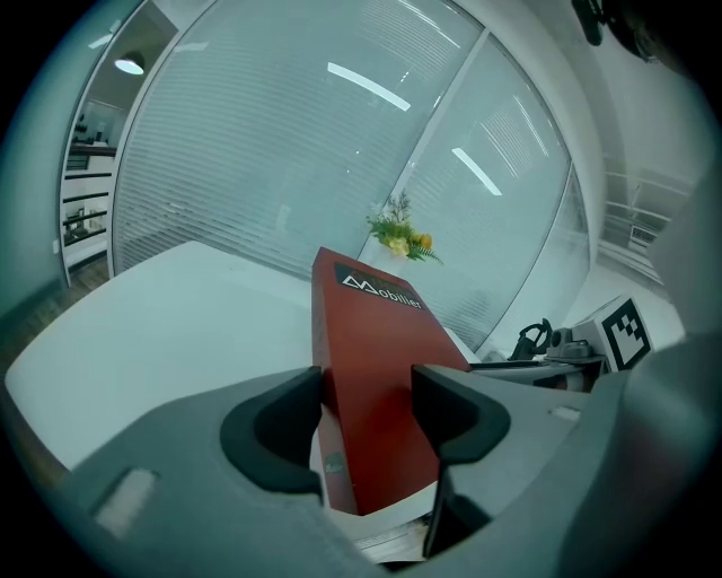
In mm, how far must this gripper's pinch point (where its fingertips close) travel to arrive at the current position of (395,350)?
18

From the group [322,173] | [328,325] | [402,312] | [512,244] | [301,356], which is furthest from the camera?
[512,244]

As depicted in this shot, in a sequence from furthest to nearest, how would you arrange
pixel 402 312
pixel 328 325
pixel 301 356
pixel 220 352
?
pixel 301 356 > pixel 220 352 > pixel 402 312 > pixel 328 325

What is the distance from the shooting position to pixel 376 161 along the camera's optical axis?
1.566ft

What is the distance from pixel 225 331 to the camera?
252 millimetres

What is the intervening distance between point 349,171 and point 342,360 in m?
0.56

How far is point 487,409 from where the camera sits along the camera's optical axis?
0.04m

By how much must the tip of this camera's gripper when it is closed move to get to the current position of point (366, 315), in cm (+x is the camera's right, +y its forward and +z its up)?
(-0.5, 1.4, 3.2)

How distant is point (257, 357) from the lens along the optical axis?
25.0cm

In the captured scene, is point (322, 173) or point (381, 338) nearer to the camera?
point (381, 338)

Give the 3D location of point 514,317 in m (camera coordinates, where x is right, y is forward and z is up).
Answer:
(1.153, 1.011, -0.236)

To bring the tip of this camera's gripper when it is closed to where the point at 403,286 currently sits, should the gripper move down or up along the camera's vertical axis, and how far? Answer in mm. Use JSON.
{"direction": "up", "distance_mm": 54}

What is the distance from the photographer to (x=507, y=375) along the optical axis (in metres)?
0.11

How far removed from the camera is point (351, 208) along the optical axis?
0.53m

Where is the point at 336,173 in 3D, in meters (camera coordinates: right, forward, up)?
(-0.077, 0.472, 0.354)

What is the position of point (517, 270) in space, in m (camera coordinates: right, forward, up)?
(0.952, 0.823, 0.098)

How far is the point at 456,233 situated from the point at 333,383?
748mm

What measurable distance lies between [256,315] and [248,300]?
0.05 metres

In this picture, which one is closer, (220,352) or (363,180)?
(220,352)

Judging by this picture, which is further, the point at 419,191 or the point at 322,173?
the point at 419,191

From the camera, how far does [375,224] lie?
0.40 m

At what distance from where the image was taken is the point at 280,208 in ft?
1.57

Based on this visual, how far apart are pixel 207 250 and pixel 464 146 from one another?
3.215 ft

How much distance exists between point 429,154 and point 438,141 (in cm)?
6.7

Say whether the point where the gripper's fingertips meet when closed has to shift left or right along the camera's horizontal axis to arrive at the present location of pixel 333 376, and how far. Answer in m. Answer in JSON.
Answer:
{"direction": "left", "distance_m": 0.023}

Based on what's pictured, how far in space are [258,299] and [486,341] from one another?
1.38 m

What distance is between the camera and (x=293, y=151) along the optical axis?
41.6cm
